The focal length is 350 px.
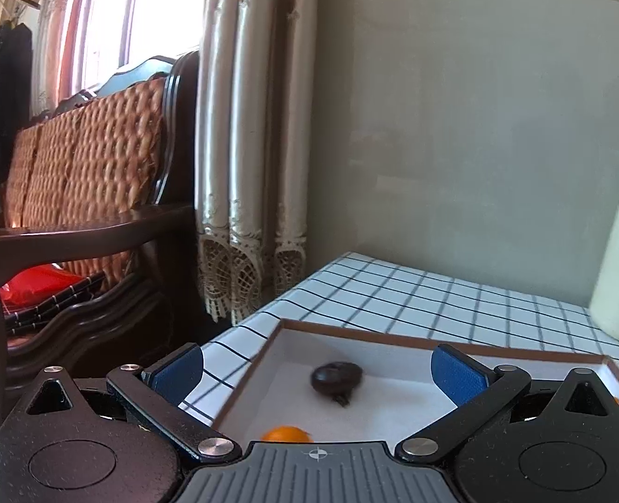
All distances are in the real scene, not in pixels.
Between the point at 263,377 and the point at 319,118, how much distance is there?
511 mm

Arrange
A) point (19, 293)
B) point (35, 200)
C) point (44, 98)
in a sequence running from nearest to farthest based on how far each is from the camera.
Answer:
point (19, 293), point (35, 200), point (44, 98)

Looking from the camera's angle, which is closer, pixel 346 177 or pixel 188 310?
pixel 346 177

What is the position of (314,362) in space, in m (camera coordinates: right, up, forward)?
(0.004, -0.101, 0.308)

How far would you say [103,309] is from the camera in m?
0.58

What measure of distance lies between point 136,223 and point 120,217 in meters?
0.06

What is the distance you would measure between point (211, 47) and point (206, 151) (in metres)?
0.20

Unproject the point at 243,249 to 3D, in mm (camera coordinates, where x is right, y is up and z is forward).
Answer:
(-114, 3, 593)

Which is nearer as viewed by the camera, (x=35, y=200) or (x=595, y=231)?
(x=595, y=231)

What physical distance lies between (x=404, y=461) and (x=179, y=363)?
82 millimetres

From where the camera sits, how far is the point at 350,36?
0.56 meters

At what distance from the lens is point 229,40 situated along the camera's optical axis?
51.1 cm

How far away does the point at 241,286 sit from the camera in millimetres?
613

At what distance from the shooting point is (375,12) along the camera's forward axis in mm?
523

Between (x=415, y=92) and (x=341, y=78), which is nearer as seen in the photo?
(x=415, y=92)

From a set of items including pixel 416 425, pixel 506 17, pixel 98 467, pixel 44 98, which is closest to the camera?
pixel 98 467

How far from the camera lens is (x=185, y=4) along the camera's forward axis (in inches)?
34.49

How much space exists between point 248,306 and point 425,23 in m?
0.60

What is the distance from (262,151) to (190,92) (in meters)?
0.23

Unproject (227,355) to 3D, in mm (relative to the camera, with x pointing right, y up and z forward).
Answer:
(-81, -102, 325)

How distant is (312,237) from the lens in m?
0.69

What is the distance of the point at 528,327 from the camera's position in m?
0.39

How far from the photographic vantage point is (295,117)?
563mm
